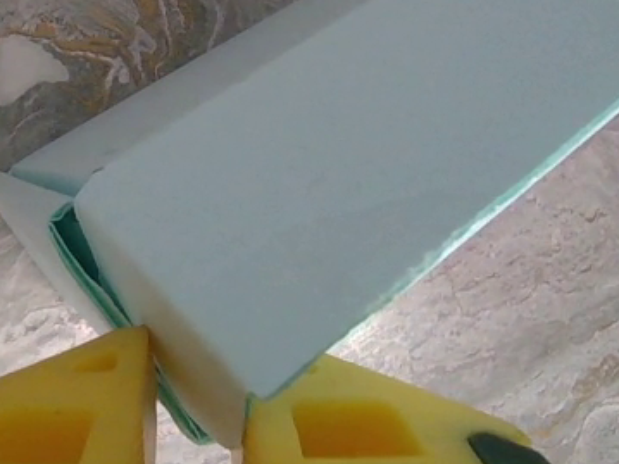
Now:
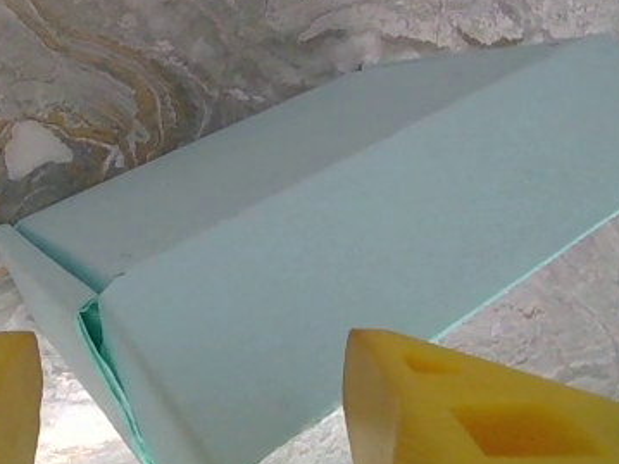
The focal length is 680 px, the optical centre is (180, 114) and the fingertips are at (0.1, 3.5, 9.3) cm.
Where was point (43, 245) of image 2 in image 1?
[32, 177]
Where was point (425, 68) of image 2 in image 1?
out of view
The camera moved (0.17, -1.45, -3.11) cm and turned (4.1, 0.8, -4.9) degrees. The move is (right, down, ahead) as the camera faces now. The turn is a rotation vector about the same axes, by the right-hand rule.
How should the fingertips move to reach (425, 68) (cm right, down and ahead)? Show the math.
Same point in image 1: out of view, so can't triangulate
Estimated depth ~ 22.1 cm
Right of the camera = (x - centre x) * depth / focal length = (425 - 180) * 22.1 / 680 = 8.0 cm
Down from the camera = (y - centre y) * depth / focal length = (68 - 114) * 22.1 / 680 = -1.5 cm
Offset = (right, down, depth) - fingertips = (8.0, -1.5, 22.1) - (0.1, 3.5, 9.3) = (7.9, -5.0, 12.8) cm
Is that point where the fingertips would close? no
